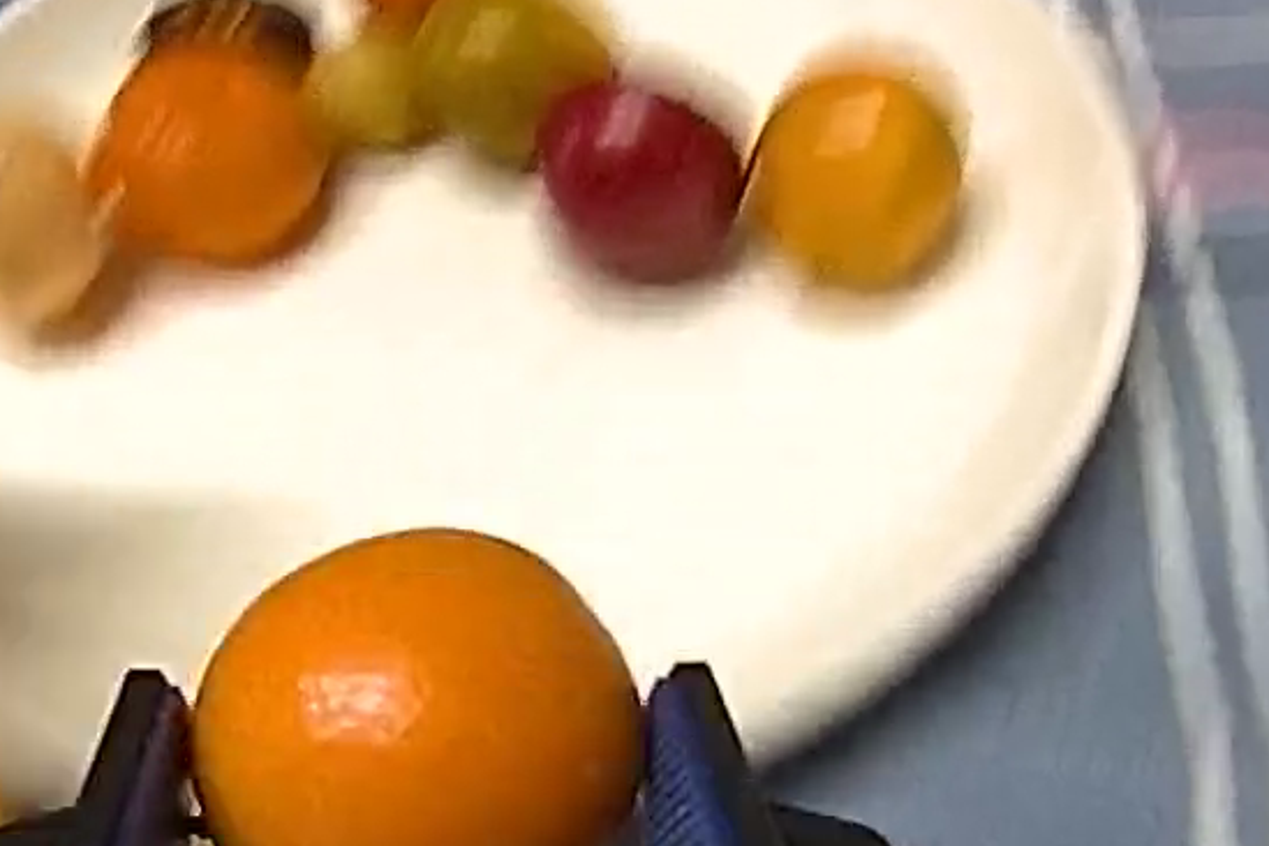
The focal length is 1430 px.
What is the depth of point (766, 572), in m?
0.21
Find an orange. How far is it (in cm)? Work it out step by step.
Location: (414, 731)
Opposite edges: (207, 813), (628, 673)
Span in the image = √((628 - 207)² + (813 - 673)²) = 444 px
Actual span ≈ 3.6 cm
Distance from the camera = focal length · actual span / span in the image = 1430 · 3.6 / 444 = 11.6 cm
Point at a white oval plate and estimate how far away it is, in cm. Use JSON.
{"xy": [787, 491], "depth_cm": 22.4}
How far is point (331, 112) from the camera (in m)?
0.29
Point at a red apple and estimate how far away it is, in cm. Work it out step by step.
Location: (646, 167)
Opposite edges: (540, 157), (738, 206)
Span in the image = √((738 - 540)² + (206 - 157)²) = 204 px
Actual span ≈ 3.5 cm
Distance from the camera = focal length · actual span / span in the image = 1430 · 3.5 / 204 = 24.5 cm
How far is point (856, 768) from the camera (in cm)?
19.1
